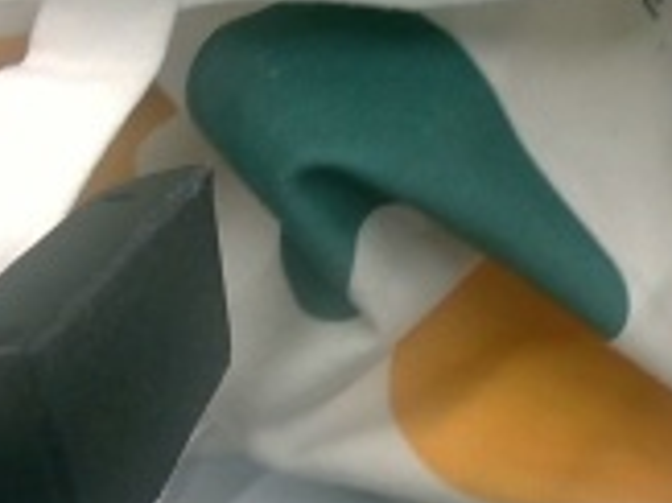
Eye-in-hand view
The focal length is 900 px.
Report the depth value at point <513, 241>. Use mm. 171
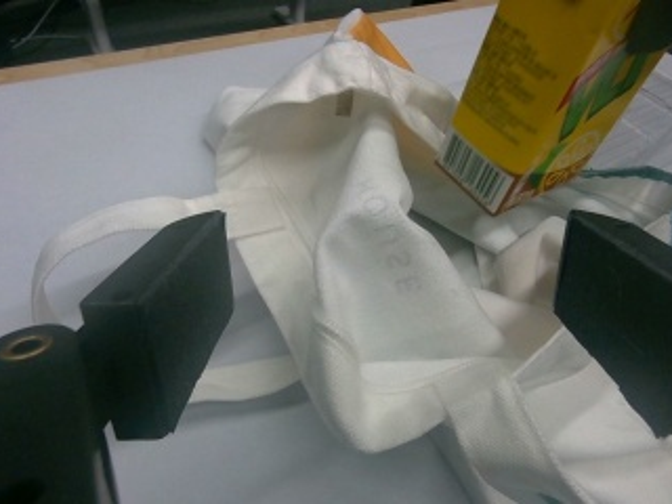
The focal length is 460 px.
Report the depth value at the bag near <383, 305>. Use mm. 174
